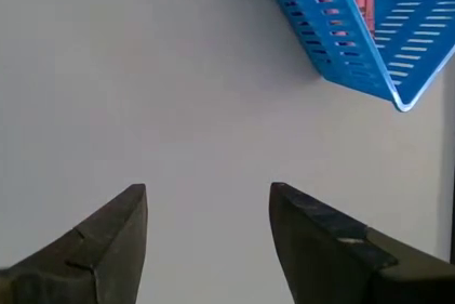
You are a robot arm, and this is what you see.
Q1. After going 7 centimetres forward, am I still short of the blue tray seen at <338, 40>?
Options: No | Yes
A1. Yes

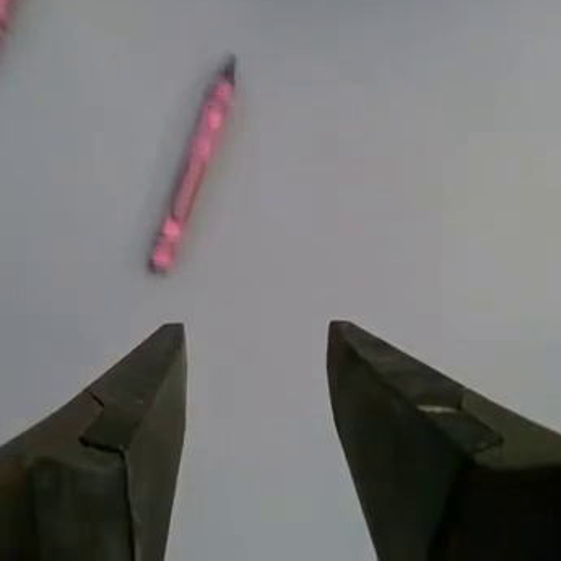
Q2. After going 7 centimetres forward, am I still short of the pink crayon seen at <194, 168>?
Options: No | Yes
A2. Yes

